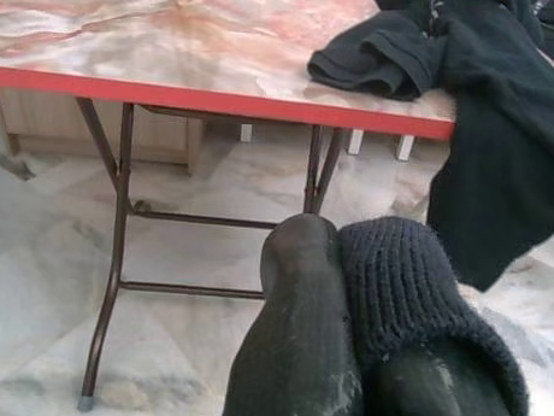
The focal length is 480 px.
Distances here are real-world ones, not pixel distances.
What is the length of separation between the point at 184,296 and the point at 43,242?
15.47 inches

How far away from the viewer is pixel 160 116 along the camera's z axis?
141.3 cm

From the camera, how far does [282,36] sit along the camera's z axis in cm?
49.1

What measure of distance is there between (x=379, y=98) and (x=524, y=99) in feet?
0.37

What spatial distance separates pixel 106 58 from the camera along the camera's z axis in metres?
0.40

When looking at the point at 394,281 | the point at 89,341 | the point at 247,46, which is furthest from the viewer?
the point at 89,341

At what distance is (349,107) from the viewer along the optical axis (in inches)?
14.87

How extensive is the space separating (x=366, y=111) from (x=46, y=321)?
3.052ft

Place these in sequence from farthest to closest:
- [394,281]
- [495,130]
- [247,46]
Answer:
[247,46], [495,130], [394,281]

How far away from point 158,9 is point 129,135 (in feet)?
1.43

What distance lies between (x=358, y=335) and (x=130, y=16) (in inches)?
19.48

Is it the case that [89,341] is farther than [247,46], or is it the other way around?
[89,341]

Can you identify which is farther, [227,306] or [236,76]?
[227,306]

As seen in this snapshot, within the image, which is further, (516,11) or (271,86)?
(516,11)

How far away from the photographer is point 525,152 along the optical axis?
368 mm

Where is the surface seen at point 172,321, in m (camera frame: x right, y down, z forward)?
(-0.230, 0.253, 1.088)

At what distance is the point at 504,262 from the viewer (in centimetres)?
40.8

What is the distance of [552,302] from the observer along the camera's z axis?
1282 mm

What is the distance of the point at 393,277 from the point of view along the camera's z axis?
68 mm

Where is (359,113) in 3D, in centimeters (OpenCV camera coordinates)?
(6.5, -7.3, 37.8)

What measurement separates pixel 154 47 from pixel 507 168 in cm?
31.2

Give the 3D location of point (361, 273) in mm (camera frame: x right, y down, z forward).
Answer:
(13, 10, 72)

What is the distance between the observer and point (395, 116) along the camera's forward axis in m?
0.38
